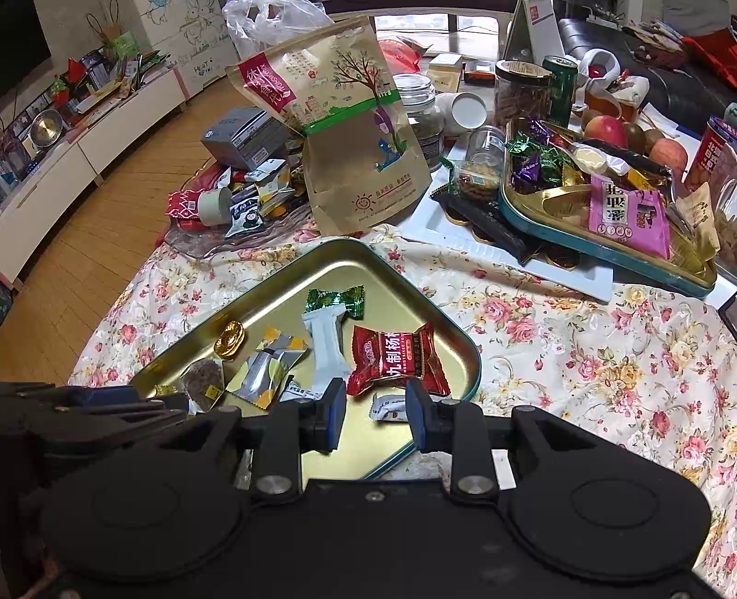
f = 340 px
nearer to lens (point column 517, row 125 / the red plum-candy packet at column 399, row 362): the red plum-candy packet at column 399, row 362
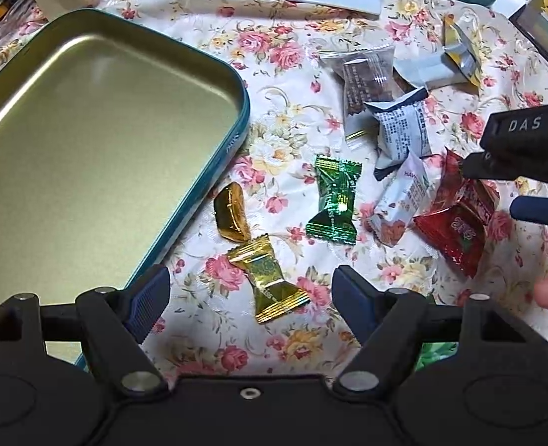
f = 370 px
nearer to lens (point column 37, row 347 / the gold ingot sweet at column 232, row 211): point column 37, row 347
